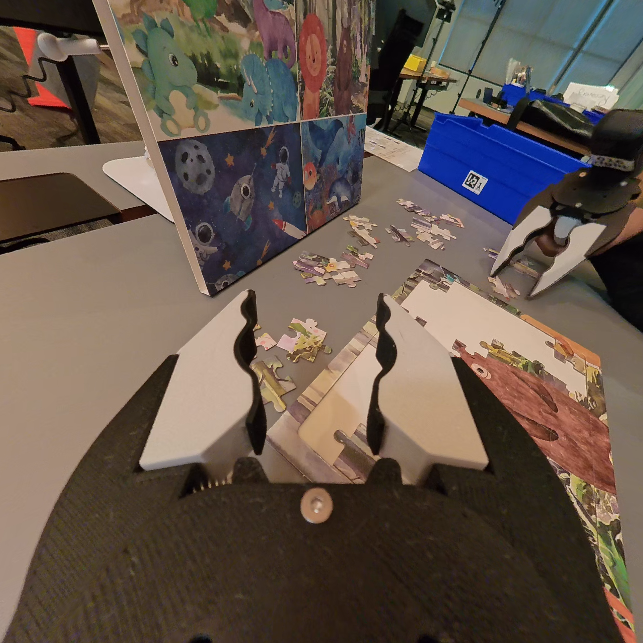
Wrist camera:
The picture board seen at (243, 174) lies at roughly 218 millimeters from the camera.
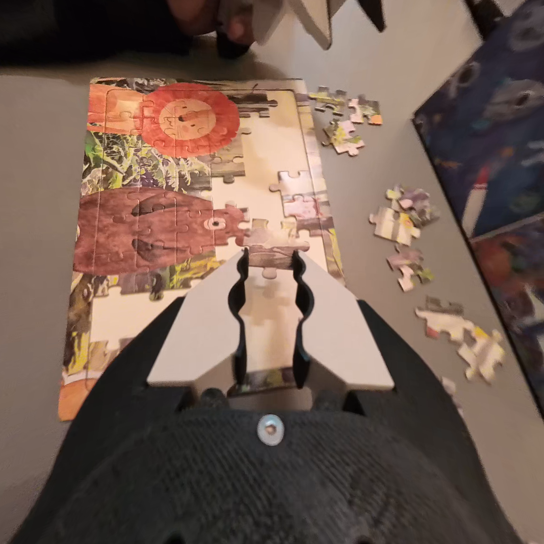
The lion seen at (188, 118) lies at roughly 225 millimeters from the camera.
